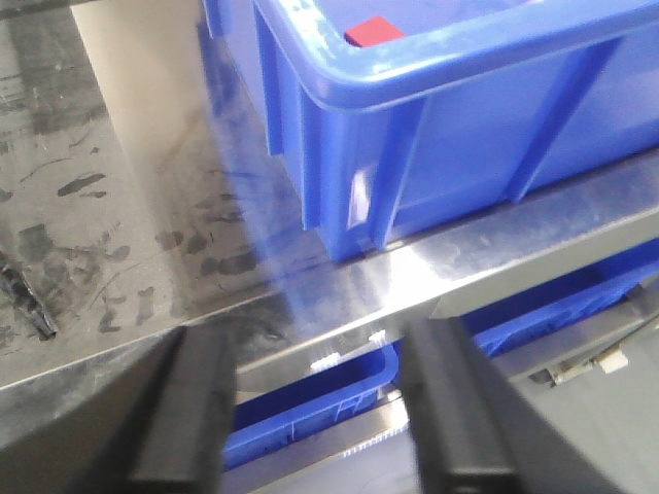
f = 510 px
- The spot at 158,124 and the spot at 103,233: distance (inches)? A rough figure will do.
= 4
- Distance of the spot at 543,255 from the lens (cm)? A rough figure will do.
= 31
